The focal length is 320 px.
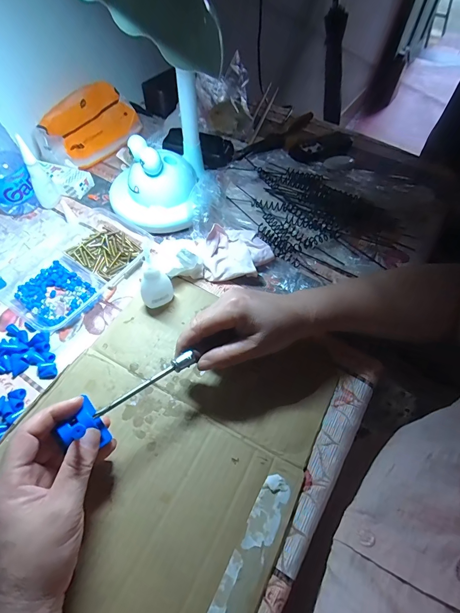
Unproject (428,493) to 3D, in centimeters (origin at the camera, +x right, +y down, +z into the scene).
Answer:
(14.2, 13.4, 23.1)

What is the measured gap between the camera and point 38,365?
13.08 inches

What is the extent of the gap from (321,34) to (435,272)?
1399 mm

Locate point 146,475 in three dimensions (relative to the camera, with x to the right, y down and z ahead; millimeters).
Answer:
(-72, 146, 279)

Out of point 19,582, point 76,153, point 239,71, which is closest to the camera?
point 19,582

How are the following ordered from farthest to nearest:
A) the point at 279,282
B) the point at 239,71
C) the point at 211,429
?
1. the point at 239,71
2. the point at 279,282
3. the point at 211,429

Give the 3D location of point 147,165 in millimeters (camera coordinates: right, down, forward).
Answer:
(-102, -174, 398)

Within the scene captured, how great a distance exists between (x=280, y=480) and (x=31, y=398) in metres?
0.248

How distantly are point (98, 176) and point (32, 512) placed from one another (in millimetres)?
477

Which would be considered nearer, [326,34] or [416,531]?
[416,531]

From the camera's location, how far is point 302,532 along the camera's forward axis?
26.6cm

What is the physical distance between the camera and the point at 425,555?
214 millimetres

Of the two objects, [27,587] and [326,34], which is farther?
[326,34]

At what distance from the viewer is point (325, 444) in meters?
0.303

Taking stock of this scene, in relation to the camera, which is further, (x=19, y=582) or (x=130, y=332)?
(x=130, y=332)

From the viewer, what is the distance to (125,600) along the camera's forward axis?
0.768 feet

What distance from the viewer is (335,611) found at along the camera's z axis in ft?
0.697

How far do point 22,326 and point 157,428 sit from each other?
0.196 metres

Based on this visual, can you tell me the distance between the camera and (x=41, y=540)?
0.199m

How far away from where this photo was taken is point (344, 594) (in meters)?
0.216

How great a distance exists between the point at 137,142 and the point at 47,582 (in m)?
0.430

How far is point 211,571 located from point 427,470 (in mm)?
180

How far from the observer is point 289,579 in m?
0.250
